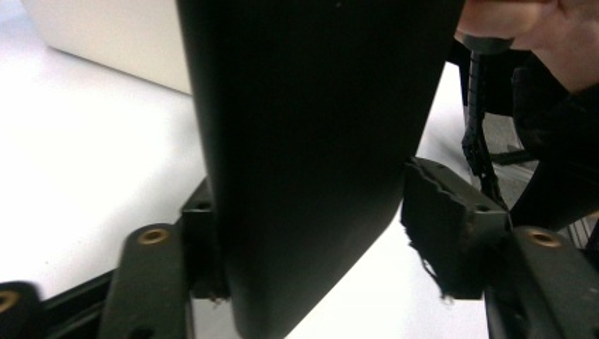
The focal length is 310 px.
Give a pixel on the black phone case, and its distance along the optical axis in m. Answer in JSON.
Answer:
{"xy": [311, 141], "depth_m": 0.063}

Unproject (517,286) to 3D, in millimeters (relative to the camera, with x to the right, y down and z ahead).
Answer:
(43, 23, 59)

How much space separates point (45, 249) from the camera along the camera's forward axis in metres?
0.175

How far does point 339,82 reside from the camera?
0.203 feet

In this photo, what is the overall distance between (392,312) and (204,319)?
113 mm

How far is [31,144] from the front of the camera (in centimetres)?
21.5

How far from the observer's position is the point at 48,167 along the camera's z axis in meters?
0.207

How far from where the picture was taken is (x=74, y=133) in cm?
22.8

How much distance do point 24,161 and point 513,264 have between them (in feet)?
0.893

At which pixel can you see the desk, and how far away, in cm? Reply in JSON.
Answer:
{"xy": [85, 149], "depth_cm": 22.1}

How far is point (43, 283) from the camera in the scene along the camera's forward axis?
164mm

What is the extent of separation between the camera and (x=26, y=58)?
0.266 meters

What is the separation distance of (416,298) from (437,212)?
5.63 inches

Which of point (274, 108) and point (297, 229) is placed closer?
point (274, 108)

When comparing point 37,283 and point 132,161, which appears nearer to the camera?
point 37,283

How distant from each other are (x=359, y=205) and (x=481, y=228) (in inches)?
1.35

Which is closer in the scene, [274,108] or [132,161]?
[274,108]

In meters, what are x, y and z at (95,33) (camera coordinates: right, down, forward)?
(-0.165, -0.110, 0.245)

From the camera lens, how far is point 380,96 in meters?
0.076
